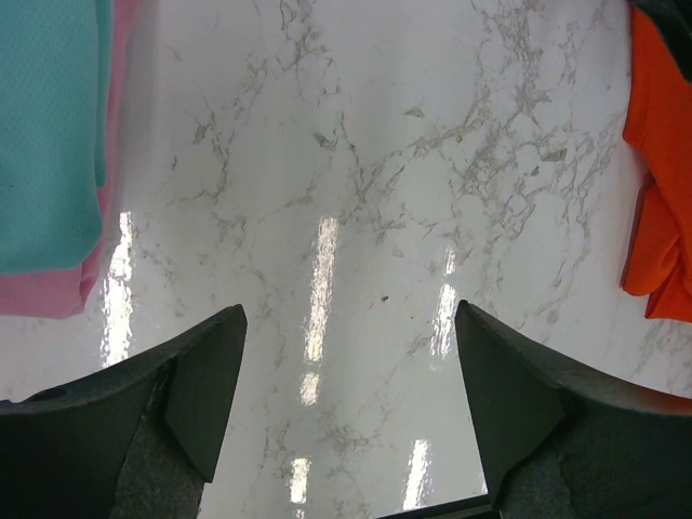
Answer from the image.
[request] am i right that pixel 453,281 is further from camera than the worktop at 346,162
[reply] Yes
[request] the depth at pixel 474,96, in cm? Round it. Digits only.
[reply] 29
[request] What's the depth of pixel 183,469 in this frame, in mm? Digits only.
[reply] 96
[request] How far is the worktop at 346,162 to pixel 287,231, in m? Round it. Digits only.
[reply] 0.06
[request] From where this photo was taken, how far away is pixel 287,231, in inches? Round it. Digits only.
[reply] 10
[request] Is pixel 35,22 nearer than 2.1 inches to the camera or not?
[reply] No
